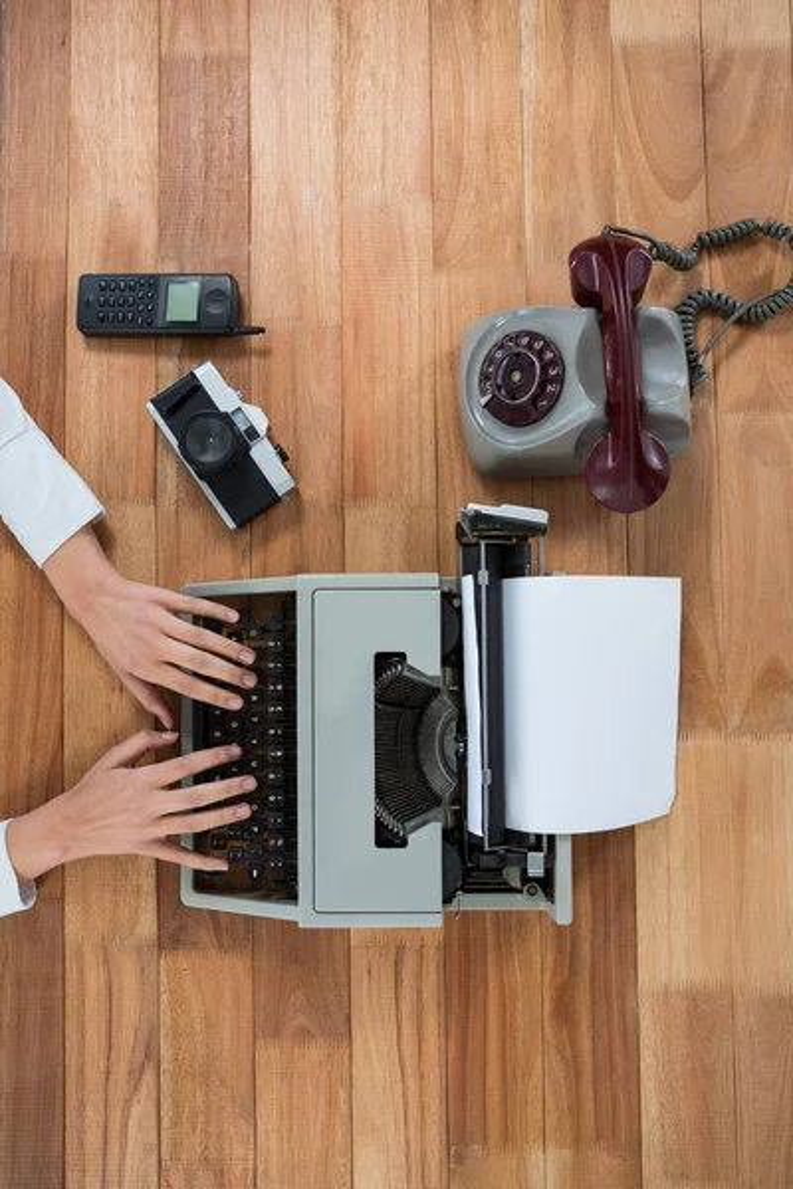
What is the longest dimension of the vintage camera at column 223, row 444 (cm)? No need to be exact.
It's 13 cm long.

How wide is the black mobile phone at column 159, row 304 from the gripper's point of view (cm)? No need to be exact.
My estimate is 5 cm.

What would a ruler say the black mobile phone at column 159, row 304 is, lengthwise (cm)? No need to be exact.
Best guess, 16 cm.

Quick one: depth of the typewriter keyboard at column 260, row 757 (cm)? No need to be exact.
Estimated at 110 cm.

